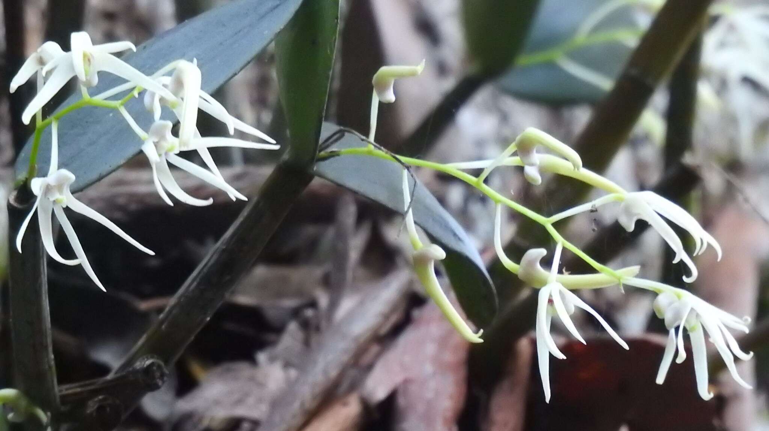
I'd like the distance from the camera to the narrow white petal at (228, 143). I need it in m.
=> 0.190
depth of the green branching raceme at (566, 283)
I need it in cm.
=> 20.6
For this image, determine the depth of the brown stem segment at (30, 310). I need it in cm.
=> 20.7
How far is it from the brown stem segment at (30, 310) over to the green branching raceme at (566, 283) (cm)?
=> 10.6
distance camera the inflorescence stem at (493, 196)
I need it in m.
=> 0.210
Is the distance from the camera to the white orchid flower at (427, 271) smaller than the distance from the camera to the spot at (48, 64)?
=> no
